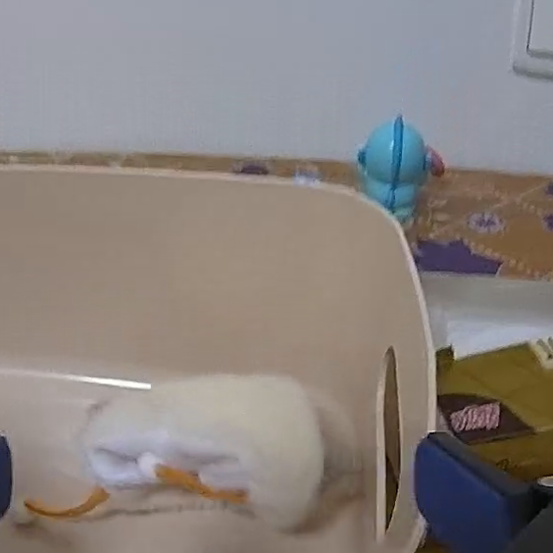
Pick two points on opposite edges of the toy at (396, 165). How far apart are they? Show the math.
Actual size ≈ 4.9 cm
Edge pixels: (365, 141), (421, 185)
Apparent size = √((421 − 365)² + (185 − 141)²) = 71 px
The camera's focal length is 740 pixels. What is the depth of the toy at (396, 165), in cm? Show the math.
Distance from the camera = focal length × actual size / apparent size = 740 × 4.9 / 71 = 51.1 cm
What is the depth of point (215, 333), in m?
0.341
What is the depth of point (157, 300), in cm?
33.9
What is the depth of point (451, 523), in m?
0.115
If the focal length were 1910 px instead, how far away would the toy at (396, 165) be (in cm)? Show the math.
Distance from the camera = focal length × actual size / apparent size = 1910 × 4.9 / 71 = 131.8 cm
